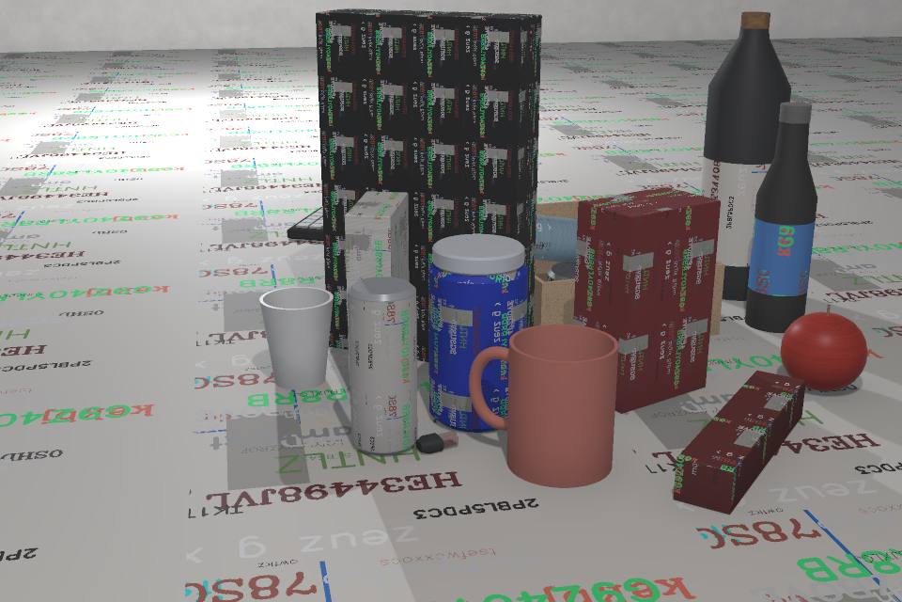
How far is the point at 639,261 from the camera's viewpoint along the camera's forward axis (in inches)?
35.63

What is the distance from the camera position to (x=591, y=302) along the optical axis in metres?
0.949

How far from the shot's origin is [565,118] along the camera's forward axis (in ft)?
7.978

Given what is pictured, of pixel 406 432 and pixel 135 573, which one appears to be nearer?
pixel 135 573

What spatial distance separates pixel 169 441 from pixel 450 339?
0.243 metres

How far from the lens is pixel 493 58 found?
3.086 ft

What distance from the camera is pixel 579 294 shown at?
3.151 feet

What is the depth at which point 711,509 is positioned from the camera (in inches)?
30.94

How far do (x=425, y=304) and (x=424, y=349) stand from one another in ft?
0.151

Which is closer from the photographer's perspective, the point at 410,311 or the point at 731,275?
the point at 410,311

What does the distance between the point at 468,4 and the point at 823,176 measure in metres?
2.369

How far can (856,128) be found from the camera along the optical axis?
232.3cm

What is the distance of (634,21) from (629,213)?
11.248ft

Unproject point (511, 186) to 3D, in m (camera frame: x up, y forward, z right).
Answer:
(0.101, 0.969, 0.054)

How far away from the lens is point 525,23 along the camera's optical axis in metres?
0.934

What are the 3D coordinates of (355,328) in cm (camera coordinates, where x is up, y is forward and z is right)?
(-2.1, 83.8, -7.3)

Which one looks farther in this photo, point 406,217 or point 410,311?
point 406,217
